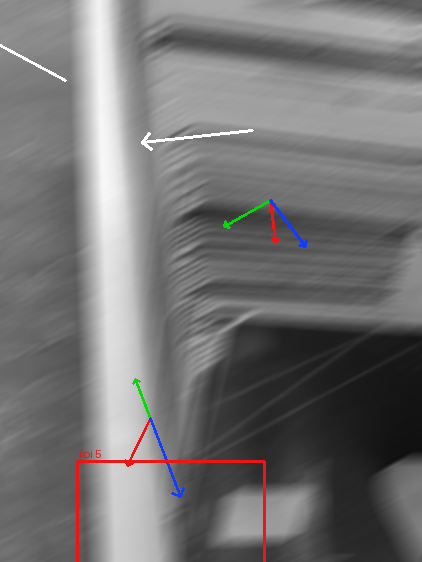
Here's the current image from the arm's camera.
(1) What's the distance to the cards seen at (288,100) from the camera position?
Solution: roughly 12.6cm
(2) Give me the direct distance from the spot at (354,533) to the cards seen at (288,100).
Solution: roughly 7.1cm
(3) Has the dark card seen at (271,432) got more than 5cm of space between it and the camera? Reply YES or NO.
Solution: YES
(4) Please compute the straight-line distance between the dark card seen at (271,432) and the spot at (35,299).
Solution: roughly 8.3cm
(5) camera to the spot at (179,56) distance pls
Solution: roughly 12.7cm
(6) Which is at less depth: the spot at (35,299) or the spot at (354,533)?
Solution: the spot at (354,533)
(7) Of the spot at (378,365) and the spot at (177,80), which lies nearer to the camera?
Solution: the spot at (378,365)
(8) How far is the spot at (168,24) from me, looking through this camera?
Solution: roughly 13.4cm
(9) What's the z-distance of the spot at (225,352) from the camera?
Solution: roughly 7.7cm
